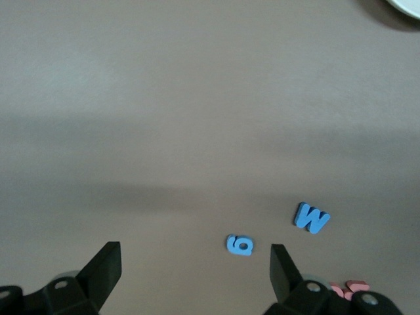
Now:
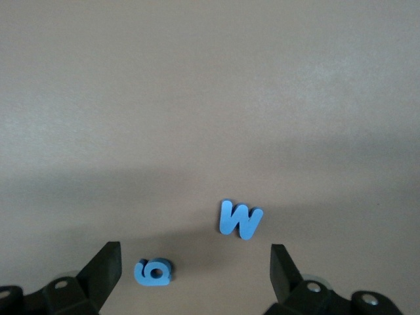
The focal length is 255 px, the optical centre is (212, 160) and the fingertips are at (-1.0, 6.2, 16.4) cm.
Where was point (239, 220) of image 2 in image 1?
[311, 219]
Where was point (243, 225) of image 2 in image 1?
[313, 223]
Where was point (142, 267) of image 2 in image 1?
[233, 240]
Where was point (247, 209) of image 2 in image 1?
[319, 212]
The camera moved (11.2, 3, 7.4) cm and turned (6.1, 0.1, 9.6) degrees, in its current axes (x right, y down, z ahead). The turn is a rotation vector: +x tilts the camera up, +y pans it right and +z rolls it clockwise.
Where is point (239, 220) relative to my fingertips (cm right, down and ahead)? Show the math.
Same point in image 1: (311, 219)
Lens distortion: small
Corrected for the turn = (311, 219) rotated by (-6.1, -0.1, -9.6) degrees = (324, 230)
Disparity in x = 324 - 239 = 85 px
Pixels from centre = 324 - 212 = 112 px
Depth = (focal length × move right - pixels from centre × move ahead) / disparity = (255 × 11.2 - 112 × 7.4) / 85 = (2856 - 828.8) / 85 = 2027.2 / 85 = 23.8 cm
Right of the camera = (x - centre x) × depth / focal length = (239 - 212) × 23.8 / 255 = 2.5 cm
Down from the camera = (y - centre y) × depth / focal length = (220 - 160) × 23.8 / 255 = 5.6 cm
Offset = (right, down, depth) - fingertips = (2.5, 5.6, 23.8) - (-1.0, 6.2, 16.4) = (3.5, -0.6, 7.4) cm
Would closing now pinch that exact spot? no
